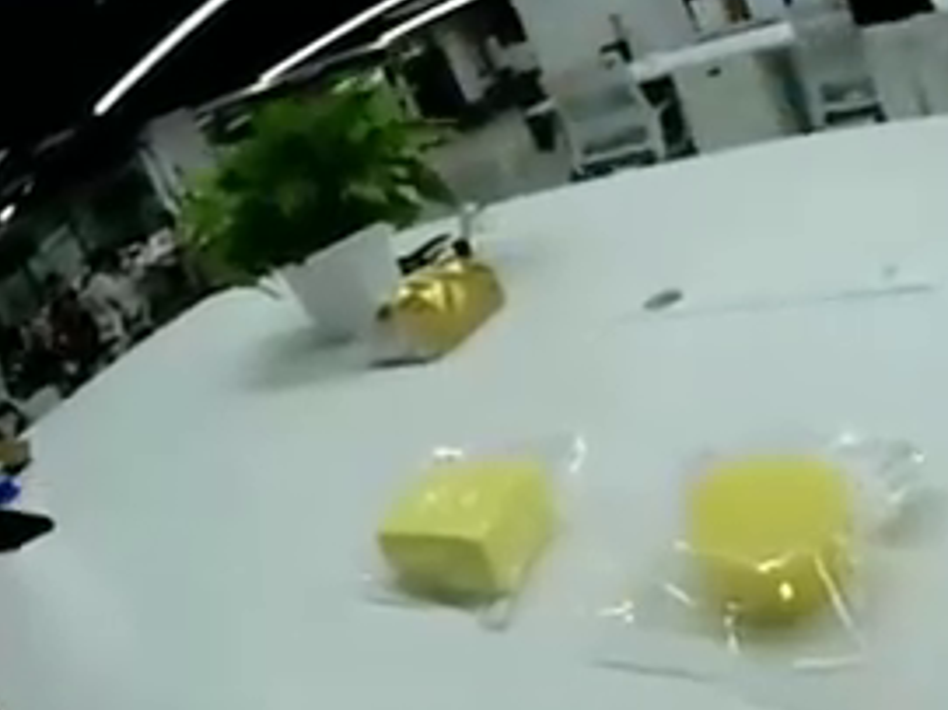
Planning a pinch grasp: is the small packet seen at (x=474, y=522) narrower than the 4 centimetres finger gap?
no
Where along the depth axis is the potted green plant seen at (x=302, y=201), counting from the camera? I need it in cm. Round it.
84 centimetres
what is distance between the potted green plant seen at (x=302, y=201) and the small packet seen at (x=474, y=522)
I need it in cm. Round it.
59 centimetres
Estimate how far from the lens the small packet seen at (x=474, y=522) is. I need it in cm. Round it.
40 centimetres
